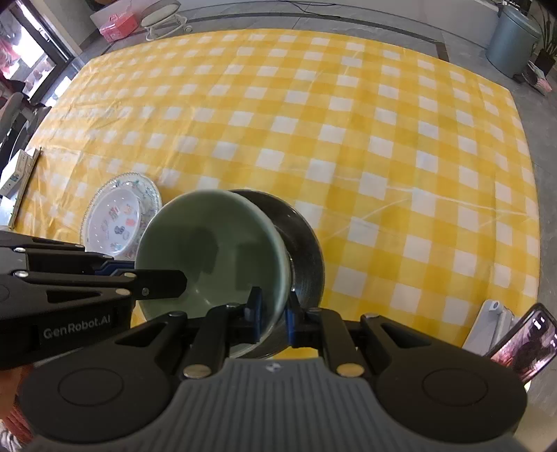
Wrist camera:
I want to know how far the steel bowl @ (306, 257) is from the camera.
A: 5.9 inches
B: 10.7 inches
A
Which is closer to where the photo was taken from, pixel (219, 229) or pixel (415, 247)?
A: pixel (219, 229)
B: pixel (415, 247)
A
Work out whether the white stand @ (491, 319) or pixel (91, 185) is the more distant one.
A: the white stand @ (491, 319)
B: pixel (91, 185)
B
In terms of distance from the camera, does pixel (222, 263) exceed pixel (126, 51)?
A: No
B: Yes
A
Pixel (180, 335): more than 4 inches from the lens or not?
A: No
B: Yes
A
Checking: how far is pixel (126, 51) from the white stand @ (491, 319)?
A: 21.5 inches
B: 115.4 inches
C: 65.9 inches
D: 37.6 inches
D
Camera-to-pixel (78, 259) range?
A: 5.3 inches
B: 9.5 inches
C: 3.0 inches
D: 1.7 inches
A
